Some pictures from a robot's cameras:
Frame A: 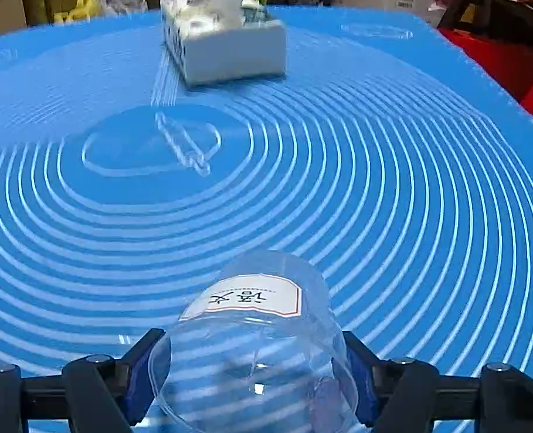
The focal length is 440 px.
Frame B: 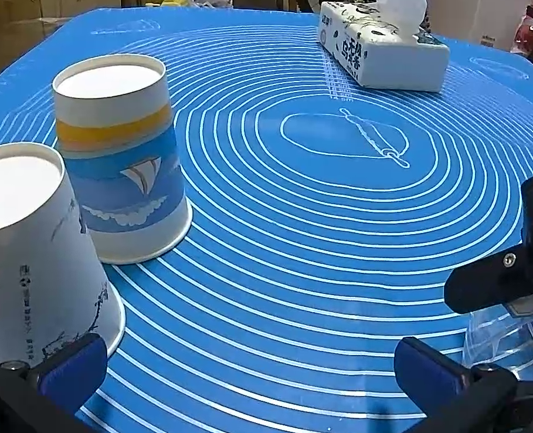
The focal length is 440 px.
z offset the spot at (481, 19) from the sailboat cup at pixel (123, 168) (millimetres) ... 1102
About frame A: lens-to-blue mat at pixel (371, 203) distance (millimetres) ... 253
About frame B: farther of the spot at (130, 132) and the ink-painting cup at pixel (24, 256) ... spot at (130, 132)
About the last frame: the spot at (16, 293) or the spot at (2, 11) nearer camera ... spot at (16, 293)
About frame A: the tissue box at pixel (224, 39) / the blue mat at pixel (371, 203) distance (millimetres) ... 188
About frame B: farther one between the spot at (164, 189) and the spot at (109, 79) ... spot at (164, 189)
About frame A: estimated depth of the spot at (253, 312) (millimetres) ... 118
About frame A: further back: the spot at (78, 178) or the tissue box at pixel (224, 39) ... tissue box at pixel (224, 39)
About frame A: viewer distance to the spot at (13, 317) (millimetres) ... 185
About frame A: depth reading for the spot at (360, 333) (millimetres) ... 188
